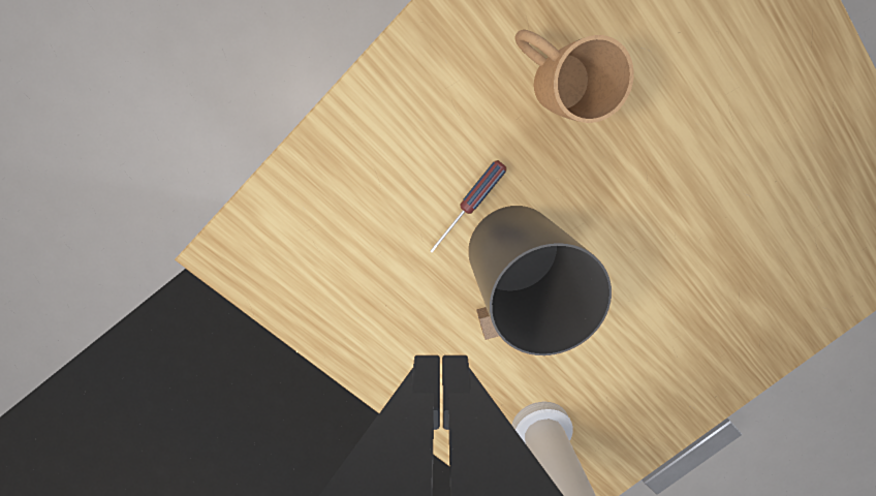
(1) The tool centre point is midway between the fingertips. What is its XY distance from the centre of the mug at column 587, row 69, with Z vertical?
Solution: around 0.20 meters
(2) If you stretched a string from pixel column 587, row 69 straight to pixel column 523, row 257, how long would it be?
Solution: around 0.23 meters
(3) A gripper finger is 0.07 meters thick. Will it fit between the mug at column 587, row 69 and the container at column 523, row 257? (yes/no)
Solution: yes
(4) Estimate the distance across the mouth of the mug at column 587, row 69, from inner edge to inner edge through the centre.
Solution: around 0.07 meters
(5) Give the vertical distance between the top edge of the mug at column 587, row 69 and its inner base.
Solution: around 0.08 meters
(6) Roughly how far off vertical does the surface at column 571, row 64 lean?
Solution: around 90°
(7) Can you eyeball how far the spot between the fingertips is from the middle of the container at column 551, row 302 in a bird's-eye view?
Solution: around 0.16 meters
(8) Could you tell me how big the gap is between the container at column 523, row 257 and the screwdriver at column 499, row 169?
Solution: around 0.02 meters
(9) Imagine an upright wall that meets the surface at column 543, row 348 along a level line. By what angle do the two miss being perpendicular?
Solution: around 88°
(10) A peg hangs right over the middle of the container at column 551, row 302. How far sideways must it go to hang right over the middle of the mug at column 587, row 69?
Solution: around 0.21 meters
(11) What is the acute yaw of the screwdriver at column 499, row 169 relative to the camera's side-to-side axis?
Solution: around 52°
